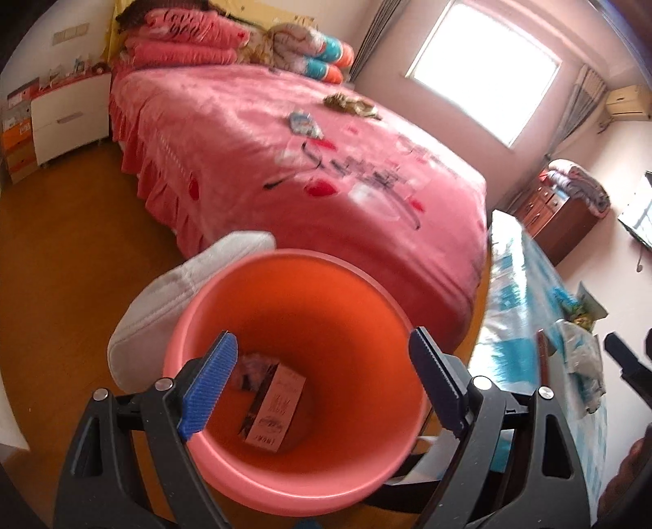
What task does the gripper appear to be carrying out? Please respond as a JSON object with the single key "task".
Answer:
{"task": "placing items into or collecting them from a round plastic bin in a bedroom"}
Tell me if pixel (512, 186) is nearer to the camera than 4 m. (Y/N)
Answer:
Y
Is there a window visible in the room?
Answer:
Yes, a bright window is visible in the wall.
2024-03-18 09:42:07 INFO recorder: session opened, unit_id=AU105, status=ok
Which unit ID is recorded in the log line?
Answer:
AU105
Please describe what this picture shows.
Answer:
A gripper with blue-lined black jaws is positioned over a pink and orange plastic bin holding a few items, in a bedroom with a pink-covered bed, a window and several pieces of furniture.
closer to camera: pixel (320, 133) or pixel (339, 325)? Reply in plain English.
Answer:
Closer: pixel (339, 325)
